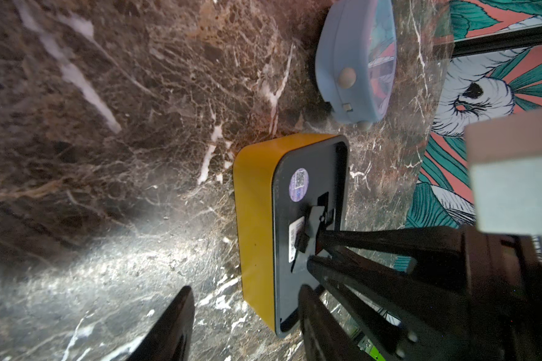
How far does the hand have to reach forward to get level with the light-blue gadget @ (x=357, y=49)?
4.3 in
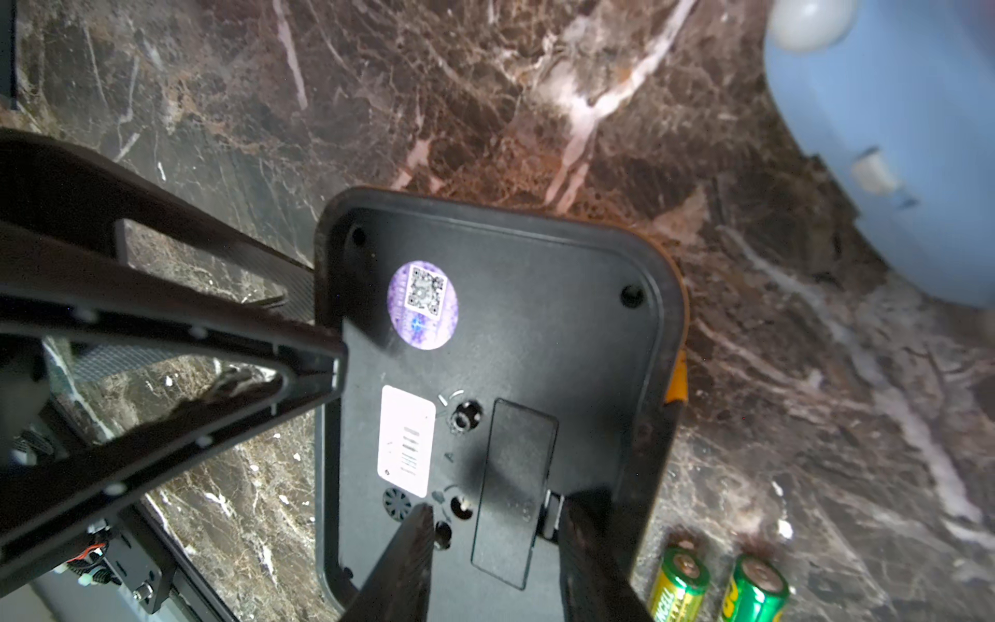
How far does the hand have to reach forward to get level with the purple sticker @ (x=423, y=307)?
1.0 in
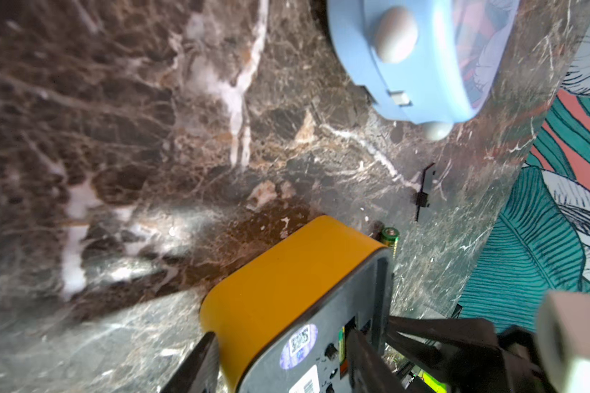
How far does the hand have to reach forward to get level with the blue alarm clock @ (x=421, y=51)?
1.0 in
